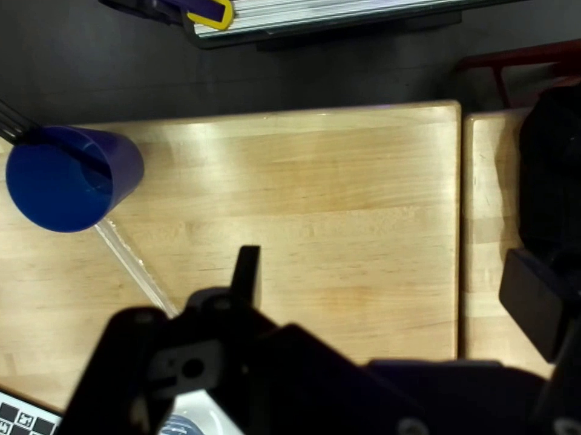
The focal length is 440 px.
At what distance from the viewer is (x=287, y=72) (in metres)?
1.376

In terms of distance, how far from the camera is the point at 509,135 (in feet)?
1.352

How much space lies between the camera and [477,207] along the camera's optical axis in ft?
1.404

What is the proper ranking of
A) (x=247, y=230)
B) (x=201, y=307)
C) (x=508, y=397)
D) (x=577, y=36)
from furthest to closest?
(x=577, y=36) → (x=247, y=230) → (x=201, y=307) → (x=508, y=397)

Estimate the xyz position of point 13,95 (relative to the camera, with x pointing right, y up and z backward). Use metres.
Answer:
(-0.894, 0.395, -1.466)

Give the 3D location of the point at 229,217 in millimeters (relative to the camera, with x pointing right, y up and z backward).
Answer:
(-59, 0, -437)

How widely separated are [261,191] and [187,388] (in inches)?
12.67

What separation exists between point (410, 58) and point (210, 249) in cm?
113.4

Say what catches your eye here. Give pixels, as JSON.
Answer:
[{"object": "clear strip", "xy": [134, 266]}]

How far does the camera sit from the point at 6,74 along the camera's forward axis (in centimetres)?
144.8

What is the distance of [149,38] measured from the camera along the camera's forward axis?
1.382 meters

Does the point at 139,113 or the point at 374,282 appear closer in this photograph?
the point at 374,282

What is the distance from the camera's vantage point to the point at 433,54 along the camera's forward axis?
52.86 inches

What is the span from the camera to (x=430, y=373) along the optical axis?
0.093 meters

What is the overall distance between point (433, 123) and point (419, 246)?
0.120 metres

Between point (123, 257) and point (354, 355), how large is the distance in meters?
0.258

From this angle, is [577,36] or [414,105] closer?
[414,105]

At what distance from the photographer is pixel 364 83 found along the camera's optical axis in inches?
54.16
